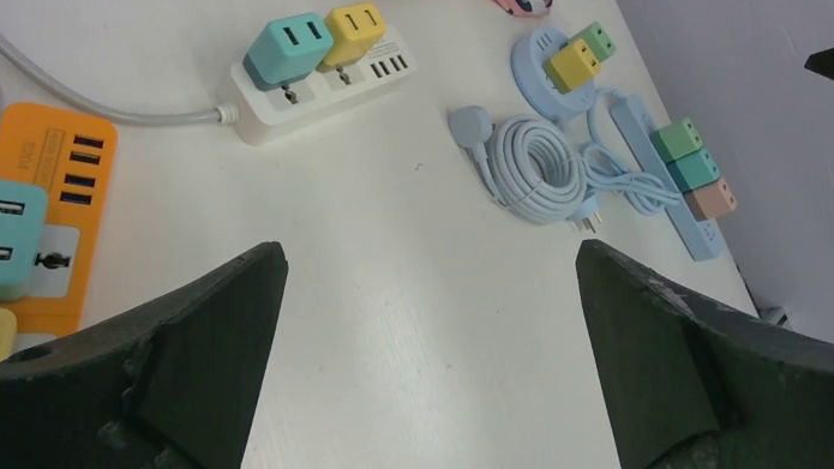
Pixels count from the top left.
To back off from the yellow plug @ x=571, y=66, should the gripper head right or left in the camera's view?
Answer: left
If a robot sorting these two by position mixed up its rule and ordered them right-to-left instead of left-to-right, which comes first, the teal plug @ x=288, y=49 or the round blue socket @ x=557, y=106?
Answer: the round blue socket
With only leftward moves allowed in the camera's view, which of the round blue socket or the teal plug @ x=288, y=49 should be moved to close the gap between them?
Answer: the round blue socket
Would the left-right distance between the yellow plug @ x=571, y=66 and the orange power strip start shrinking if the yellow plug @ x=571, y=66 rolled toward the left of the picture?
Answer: yes
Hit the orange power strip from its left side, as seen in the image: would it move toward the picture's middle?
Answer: yes
